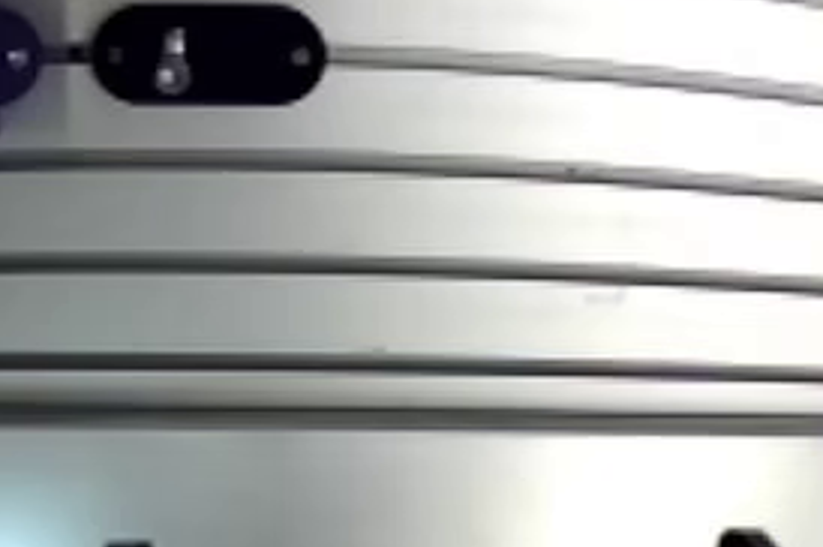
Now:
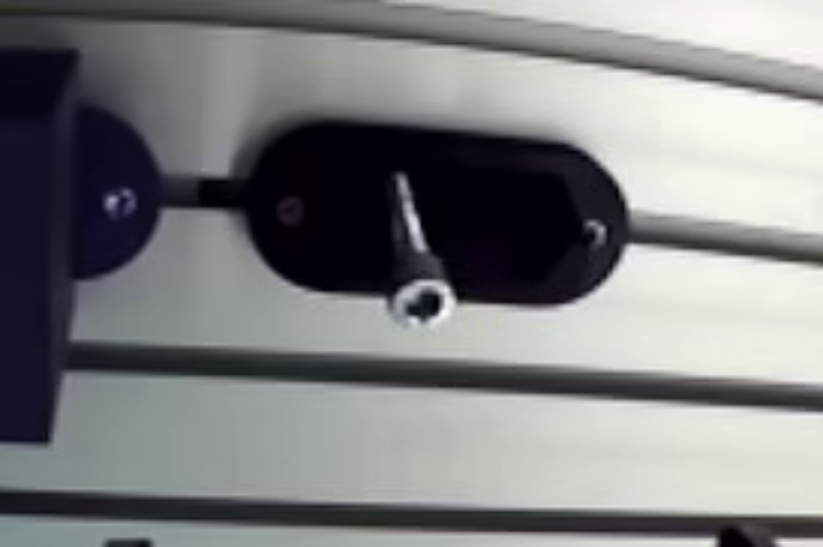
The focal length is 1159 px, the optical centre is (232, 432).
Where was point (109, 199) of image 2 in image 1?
[10, 55]
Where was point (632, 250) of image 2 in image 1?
[333, 68]
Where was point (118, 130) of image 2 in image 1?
[16, 20]
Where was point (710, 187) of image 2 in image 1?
[387, 26]
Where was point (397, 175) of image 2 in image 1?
[176, 28]
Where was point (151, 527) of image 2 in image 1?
[55, 277]
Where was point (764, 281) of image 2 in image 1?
[440, 86]
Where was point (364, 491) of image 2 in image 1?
[188, 243]
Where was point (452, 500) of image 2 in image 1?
[247, 248]
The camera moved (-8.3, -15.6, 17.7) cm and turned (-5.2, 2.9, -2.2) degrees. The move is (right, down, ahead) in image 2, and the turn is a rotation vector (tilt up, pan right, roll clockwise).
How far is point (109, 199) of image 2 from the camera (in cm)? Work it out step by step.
In image 1: (10, 55)
Lens distortion: too large to triangulate
Depth by eye ~ 29.0 cm
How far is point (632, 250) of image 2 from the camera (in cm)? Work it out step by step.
In image 1: (333, 68)
Lens distortion: too large to triangulate
Depth by eye ~ 31.4 cm
